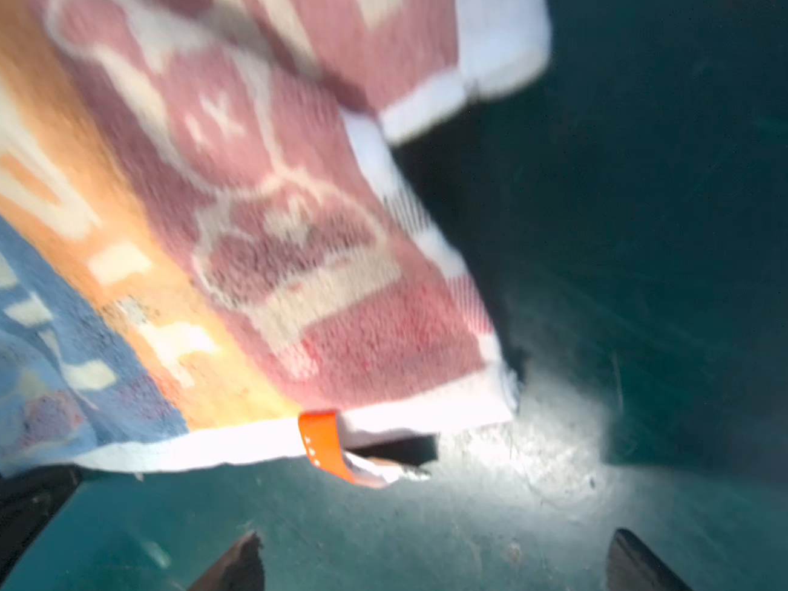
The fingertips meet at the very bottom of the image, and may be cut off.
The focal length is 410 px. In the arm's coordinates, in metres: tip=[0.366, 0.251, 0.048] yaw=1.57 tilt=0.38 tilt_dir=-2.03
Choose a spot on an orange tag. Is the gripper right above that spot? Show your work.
Orange tag: pixel (323, 444)
Going straight down, the gripper lands at: (459, 466)
Error right in the picture: about -0.040 m
Error up in the picture: about 0.006 m
Picture right, in the arm's axes = (cos(yaw), sin(yaw)) = (cos(1.57), sin(1.57)) = (0.001, 1.000)
Picture up, in the arm's axes = (-sin(yaw), cos(yaw)) = (-1.000, 0.001)
Move = error right * picture right + error up * picture up = -0.040 * (0.001, 1.000) + 0.006 * (-1.000, 0.001) = (-0.006, -0.040) m
Target = tip + move = (0.366, 0.251) + (-0.006, -0.040) = (0.360, 0.211) m
Distance to move = sqrt((-0.006)^2 + (-0.040)^2) = 0.040 m
Lined up (within 0.02 m)? 0.040 >= 0.02, so no
